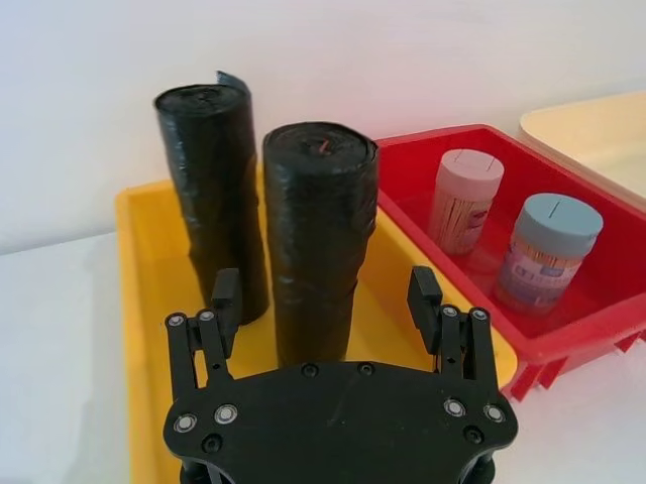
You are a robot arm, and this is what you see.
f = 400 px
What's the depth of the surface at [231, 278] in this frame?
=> 6.7 inches
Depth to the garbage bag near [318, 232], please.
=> 7.0 inches
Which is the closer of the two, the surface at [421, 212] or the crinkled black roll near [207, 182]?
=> the crinkled black roll near [207, 182]
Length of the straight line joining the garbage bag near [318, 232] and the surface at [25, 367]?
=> 9.8 inches
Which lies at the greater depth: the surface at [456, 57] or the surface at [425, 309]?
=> the surface at [456, 57]
